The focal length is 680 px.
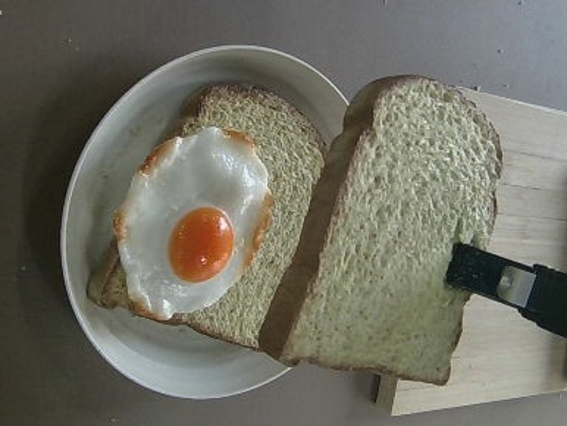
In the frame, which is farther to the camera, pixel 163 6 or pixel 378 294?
pixel 163 6

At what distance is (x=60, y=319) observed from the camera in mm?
359

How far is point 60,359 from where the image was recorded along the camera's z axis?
0.364 metres

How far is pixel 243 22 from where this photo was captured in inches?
15.09

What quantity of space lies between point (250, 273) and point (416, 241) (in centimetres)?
11.1

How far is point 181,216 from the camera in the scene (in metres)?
0.351

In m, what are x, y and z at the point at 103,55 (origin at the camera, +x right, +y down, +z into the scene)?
(-0.092, -0.080, 0.342)

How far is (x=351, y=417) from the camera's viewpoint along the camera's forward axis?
50.0cm

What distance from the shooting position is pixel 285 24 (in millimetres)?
399

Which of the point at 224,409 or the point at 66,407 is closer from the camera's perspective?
the point at 66,407

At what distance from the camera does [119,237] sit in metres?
0.339

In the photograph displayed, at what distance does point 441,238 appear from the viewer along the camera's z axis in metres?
0.324

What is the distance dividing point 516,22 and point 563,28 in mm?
58

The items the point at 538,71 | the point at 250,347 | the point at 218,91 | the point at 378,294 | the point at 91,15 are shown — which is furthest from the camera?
the point at 538,71

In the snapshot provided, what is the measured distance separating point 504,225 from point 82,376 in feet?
1.082

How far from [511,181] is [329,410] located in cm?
21.8

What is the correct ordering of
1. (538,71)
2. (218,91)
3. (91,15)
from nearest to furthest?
(91,15) < (218,91) < (538,71)

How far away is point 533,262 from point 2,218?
1.355 ft

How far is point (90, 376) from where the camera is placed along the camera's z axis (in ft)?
1.230

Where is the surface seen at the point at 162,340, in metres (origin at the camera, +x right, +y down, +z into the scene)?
(-0.069, 0.072, 0.389)

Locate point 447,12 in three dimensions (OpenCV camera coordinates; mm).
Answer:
(113, -139, 472)

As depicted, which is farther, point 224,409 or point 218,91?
point 224,409

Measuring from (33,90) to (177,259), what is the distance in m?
0.110
